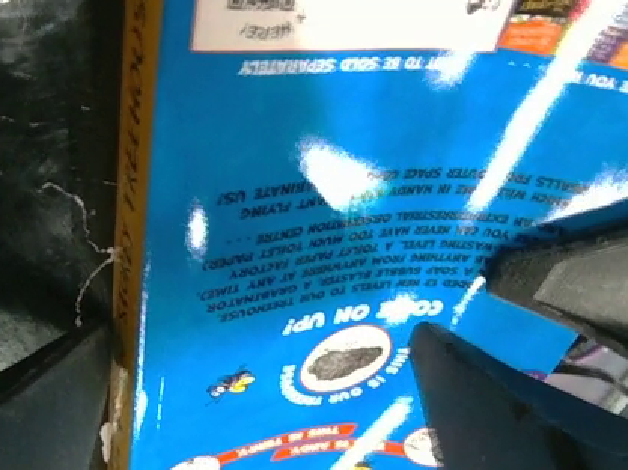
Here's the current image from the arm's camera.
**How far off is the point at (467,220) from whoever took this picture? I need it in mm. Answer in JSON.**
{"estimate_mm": 147}

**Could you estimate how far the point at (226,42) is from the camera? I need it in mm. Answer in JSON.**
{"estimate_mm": 92}

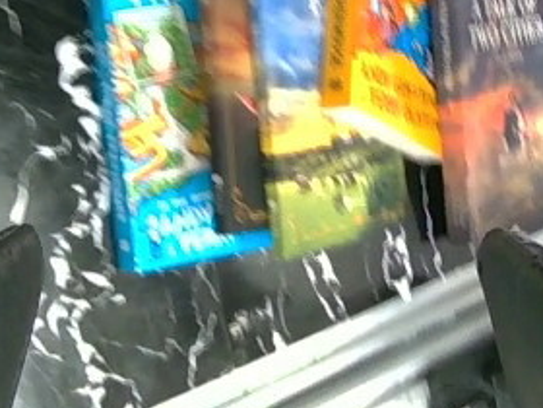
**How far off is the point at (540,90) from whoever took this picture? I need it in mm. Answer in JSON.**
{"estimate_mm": 565}

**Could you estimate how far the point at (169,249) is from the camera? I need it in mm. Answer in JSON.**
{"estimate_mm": 397}

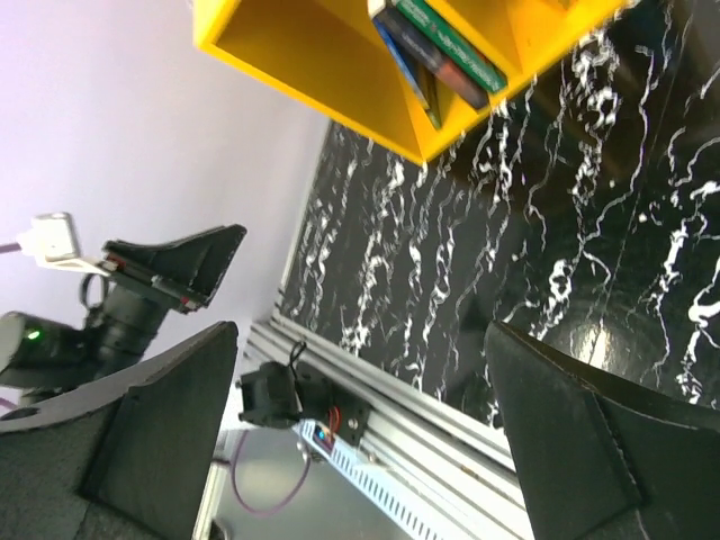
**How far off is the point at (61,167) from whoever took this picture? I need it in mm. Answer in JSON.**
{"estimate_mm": 683}

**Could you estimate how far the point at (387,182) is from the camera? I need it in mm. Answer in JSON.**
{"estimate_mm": 707}

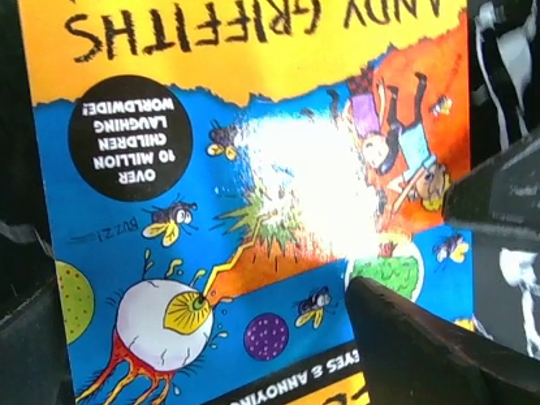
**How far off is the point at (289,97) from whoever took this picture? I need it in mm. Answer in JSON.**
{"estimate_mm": 136}

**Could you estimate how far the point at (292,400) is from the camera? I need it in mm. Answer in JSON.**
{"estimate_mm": 142}

